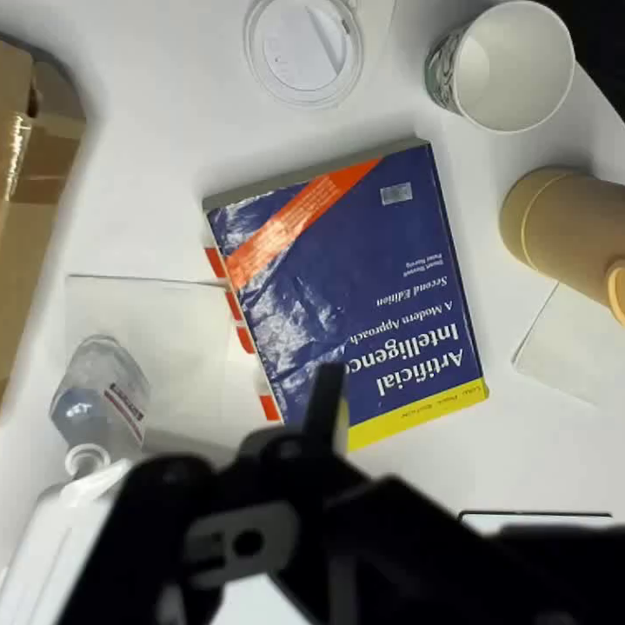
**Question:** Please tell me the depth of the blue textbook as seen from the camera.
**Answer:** 51.7 cm

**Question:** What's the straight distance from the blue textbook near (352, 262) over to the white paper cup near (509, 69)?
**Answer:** 19.6 cm

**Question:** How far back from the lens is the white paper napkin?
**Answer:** 53.7 cm

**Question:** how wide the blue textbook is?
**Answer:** 18.0 cm

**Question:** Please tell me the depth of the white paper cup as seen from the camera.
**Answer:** 49.8 cm

